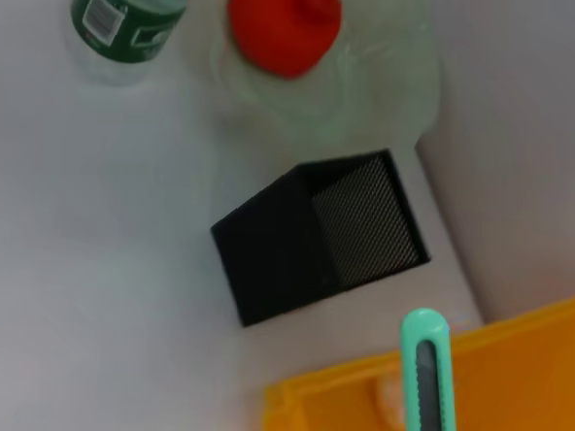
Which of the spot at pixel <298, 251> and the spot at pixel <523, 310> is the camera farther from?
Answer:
The spot at pixel <523, 310>
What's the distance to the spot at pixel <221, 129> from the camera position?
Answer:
42.4 cm
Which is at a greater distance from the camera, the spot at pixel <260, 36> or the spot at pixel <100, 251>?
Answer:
The spot at pixel <260, 36>
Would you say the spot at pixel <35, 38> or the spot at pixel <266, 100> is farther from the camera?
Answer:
The spot at pixel <266, 100>
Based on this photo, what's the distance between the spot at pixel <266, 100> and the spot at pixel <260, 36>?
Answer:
4.9 cm
